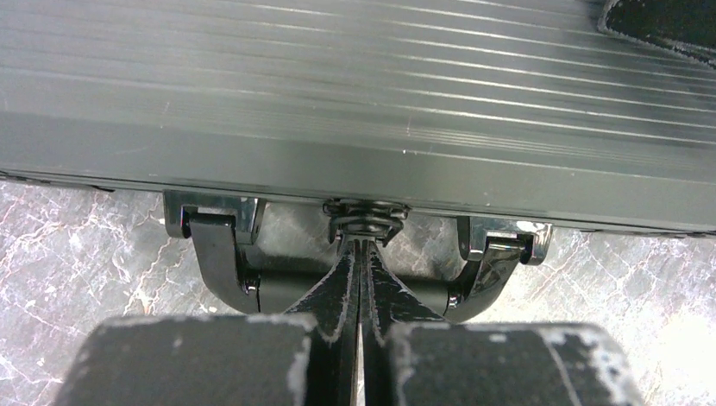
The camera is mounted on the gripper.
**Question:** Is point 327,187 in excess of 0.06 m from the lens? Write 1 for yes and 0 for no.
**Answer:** 1

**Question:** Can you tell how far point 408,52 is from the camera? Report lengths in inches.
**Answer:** I'd estimate 4.1 in.

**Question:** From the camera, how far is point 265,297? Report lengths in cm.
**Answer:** Its depth is about 17.0 cm.

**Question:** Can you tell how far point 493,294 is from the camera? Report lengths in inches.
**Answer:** The camera is 6.8 in from point 493,294.

